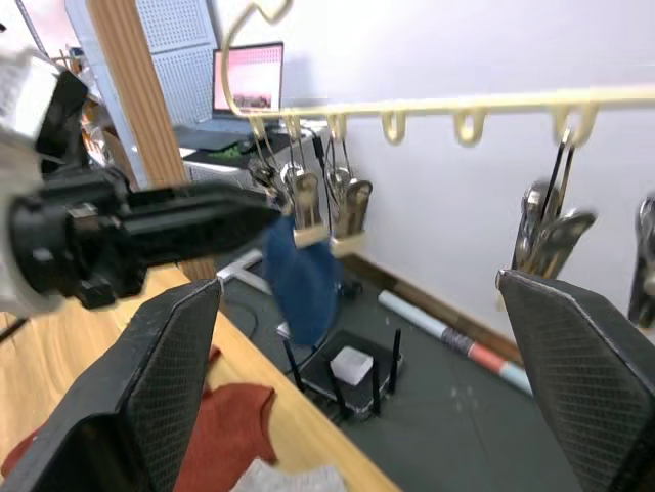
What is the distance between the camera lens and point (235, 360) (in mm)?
395

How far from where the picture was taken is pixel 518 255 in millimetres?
146

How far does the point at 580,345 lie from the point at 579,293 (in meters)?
0.01

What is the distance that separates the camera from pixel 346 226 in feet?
0.67

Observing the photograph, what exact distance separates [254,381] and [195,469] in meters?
0.09

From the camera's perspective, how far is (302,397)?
0.35m

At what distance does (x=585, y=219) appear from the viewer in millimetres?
134

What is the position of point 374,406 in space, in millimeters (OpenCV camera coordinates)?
(114, 392, 960)

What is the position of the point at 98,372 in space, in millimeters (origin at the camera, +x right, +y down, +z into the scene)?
(-36, 20, 63)

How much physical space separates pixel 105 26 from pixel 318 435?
44.0 centimetres

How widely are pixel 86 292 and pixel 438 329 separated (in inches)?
44.91

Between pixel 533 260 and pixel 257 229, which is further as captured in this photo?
pixel 257 229

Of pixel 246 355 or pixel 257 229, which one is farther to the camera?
pixel 246 355

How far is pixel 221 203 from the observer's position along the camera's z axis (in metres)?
0.17

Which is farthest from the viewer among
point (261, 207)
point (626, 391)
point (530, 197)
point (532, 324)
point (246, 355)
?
point (246, 355)

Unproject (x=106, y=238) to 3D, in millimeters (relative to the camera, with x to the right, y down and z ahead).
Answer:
(-88, -2, 160)

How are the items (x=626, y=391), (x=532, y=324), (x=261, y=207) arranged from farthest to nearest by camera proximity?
(x=261, y=207), (x=532, y=324), (x=626, y=391)

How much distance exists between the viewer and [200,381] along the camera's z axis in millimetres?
86

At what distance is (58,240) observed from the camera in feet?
0.50

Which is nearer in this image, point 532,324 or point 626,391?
point 626,391

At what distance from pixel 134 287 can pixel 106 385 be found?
12.4 centimetres

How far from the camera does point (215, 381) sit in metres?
0.37
